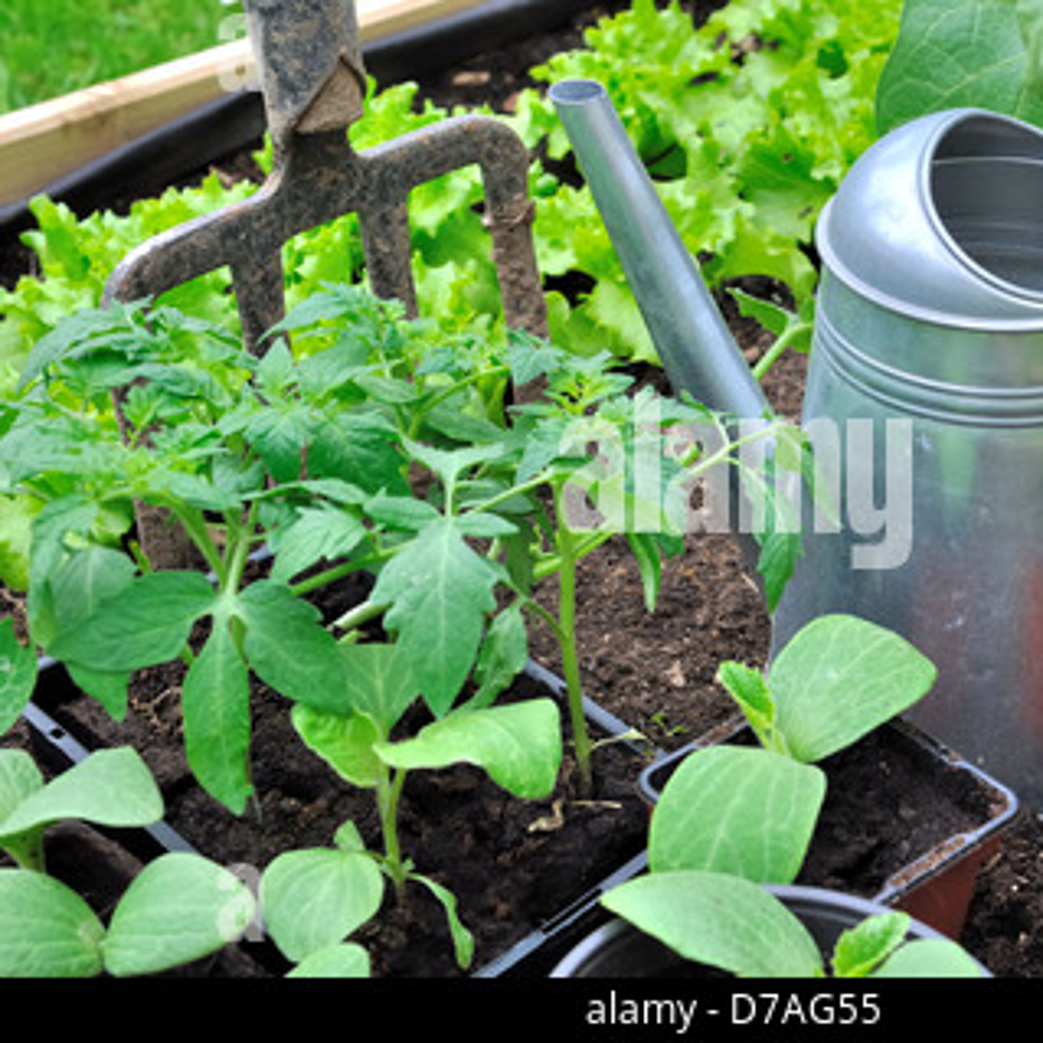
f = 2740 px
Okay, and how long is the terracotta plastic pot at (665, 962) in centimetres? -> 10.9
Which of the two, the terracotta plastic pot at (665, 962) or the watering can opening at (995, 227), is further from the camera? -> watering can opening
